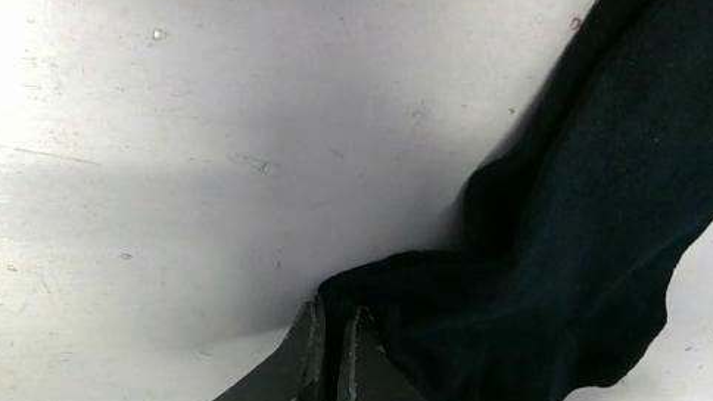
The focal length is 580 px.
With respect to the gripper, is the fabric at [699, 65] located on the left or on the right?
Right, that's it.

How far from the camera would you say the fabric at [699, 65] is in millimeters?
It's roughly 142 millimeters from the lens.

